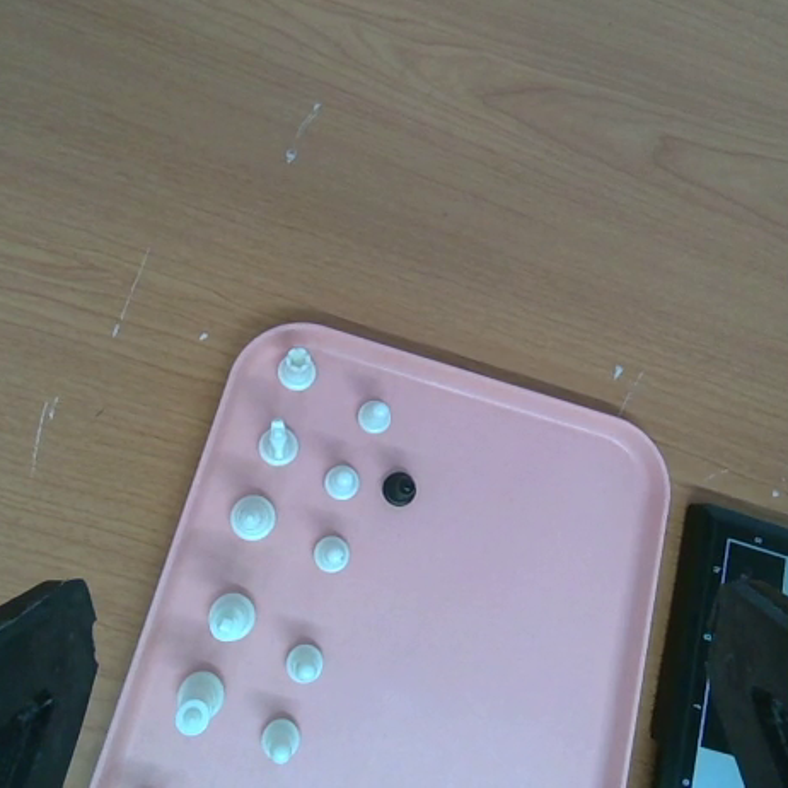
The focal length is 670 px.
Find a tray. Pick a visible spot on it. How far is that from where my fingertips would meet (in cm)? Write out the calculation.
Where the fingertips would meet: pixel (402, 622), depth ≈ 9.5 cm
Tray: pixel (539, 618), depth ≈ 31.3 cm
Ahead = object depth − fingertip depth = 31.3 − 9.5 = 21.8 cm
Right of the fingertips ≈ 6.6 cm
Down from the fingertips ≈ 7.7 cm
Distance = √(ahead² + right² + down²) = √(21.8² + 6.6² + 7.7²) = 24.0 cm
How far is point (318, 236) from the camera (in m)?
0.340
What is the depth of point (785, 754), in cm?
7.9
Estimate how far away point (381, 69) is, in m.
0.369
